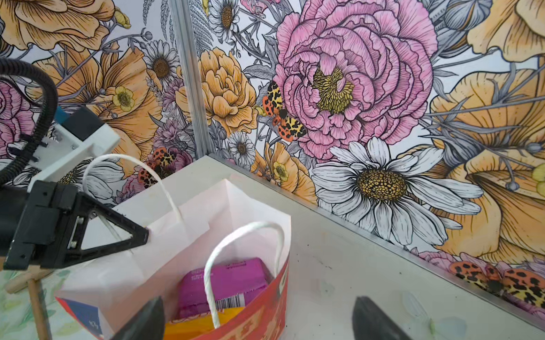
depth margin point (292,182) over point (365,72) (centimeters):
25.1
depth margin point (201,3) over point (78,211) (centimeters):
44.0
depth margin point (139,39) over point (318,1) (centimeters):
15.5
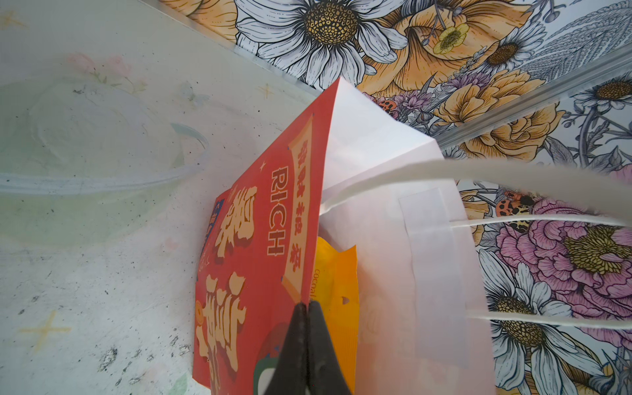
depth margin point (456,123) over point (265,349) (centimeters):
61.3
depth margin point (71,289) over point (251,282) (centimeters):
8.9
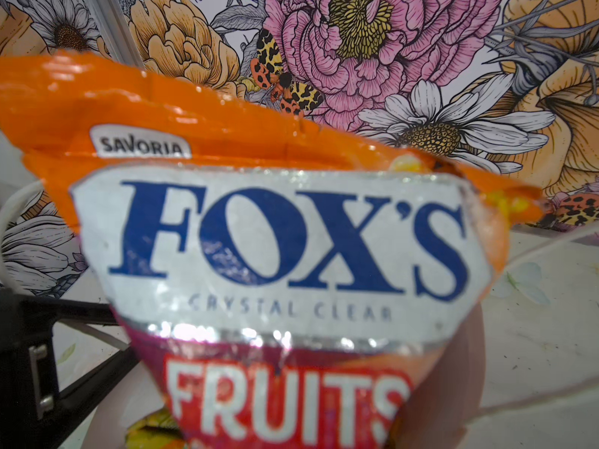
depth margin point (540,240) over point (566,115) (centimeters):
9.0
